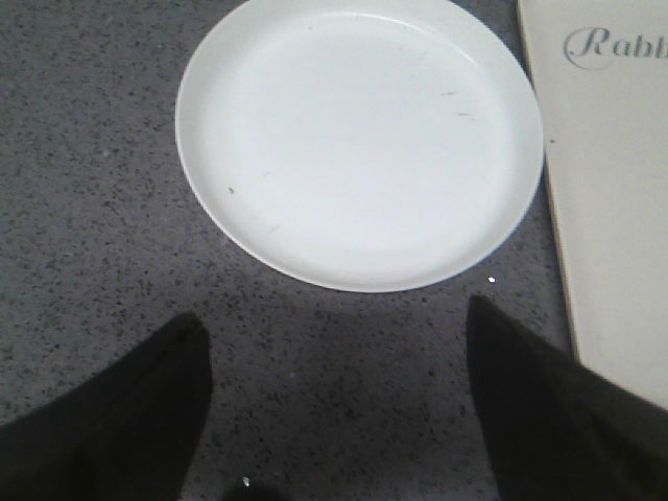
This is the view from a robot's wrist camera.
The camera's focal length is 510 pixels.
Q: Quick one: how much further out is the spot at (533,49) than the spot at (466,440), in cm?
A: 8.5 cm
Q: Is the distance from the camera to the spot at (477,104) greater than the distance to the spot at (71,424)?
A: Yep
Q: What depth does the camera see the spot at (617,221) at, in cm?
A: 26.1 cm
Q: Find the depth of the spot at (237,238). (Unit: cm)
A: 23.0 cm
